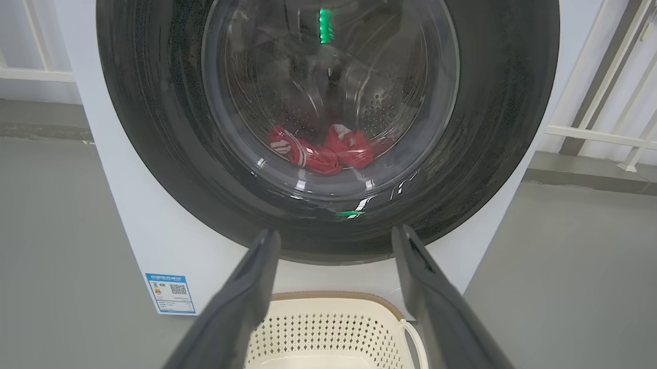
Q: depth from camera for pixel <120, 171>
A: 39.2 cm
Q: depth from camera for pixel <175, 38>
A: 30.6 cm
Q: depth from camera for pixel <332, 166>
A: 47.0 cm
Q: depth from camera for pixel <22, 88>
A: 101.7 cm
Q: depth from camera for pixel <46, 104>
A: 105.7 cm
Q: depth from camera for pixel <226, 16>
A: 32.0 cm
